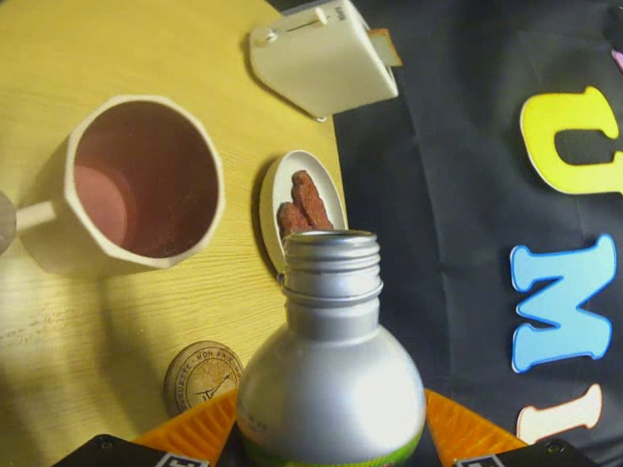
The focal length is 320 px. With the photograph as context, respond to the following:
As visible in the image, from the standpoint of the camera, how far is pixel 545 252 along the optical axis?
54.6cm

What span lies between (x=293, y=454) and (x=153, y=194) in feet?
0.53

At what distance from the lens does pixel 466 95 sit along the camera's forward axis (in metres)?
0.60

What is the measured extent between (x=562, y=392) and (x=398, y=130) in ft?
2.79

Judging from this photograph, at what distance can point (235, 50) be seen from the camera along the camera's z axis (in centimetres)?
36.3

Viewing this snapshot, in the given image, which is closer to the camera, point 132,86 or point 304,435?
point 304,435

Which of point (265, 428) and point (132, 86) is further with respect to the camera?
point (132, 86)

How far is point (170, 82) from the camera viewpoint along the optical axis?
25.2cm

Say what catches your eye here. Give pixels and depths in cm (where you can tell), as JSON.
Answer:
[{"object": "silver bottle", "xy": [328, 386], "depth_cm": 7.7}, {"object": "round coaster", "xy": [201, 376], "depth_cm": 20.2}, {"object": "small white dish", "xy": [280, 195]}, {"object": "bench", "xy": [2, 339]}, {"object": "cream box-shaped appliance", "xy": [320, 61], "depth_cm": 35.8}, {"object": "cream cup", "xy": [140, 185], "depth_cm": 16.6}]

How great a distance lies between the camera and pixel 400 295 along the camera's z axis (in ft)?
2.15

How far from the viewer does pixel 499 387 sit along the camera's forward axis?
0.56m

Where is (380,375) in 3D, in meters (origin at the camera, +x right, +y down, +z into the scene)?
(0.020, 0.047, 0.082)

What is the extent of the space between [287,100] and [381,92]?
0.15 meters

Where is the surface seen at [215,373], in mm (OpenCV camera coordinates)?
(-77, 121, 214)

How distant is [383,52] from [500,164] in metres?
0.38

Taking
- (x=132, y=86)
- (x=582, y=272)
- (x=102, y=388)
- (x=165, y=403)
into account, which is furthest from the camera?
(x=582, y=272)

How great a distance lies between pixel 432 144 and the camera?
2.083 feet

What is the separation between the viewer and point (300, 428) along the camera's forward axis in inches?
2.88
